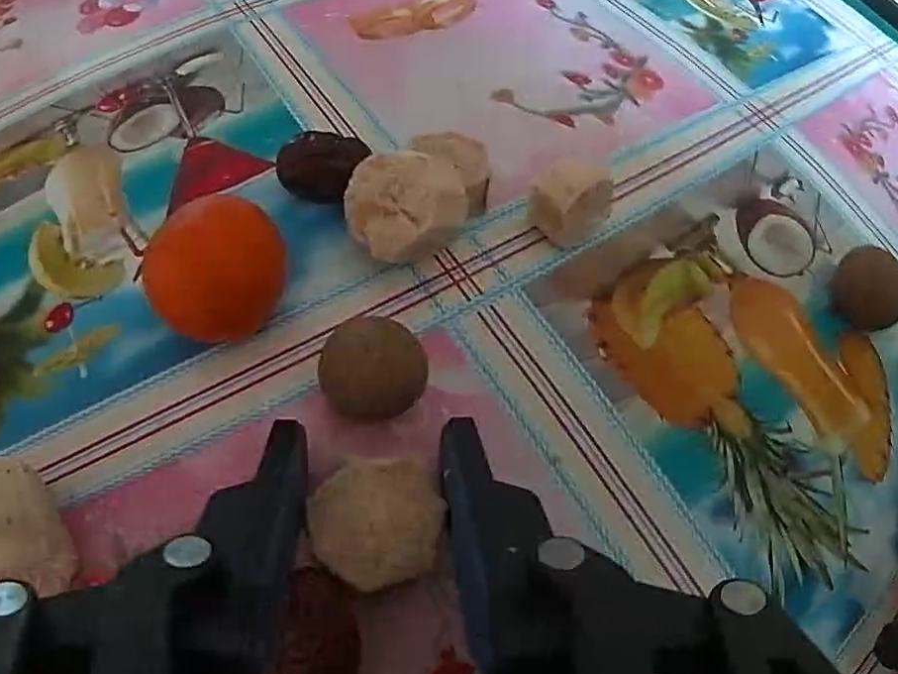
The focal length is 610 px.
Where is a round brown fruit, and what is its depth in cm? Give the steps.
Location: (372, 366)
Opposite edges: (317, 370), (429, 370)
Size in pixels = 429 - 317 = 112 px
Actual size ≈ 2.3 cm
Depth = focal length × actual size / size in pixels = 610 × 2.3 / 112 = 12.5 cm
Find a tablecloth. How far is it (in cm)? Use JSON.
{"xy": [572, 58], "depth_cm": 20.3}
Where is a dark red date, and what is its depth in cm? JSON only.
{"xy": [315, 644], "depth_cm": 9.4}
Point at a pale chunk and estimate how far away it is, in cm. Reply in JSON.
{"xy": [8, 520], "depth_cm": 9.7}
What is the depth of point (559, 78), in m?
0.196
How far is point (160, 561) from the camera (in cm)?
7.6
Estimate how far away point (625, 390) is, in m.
0.132
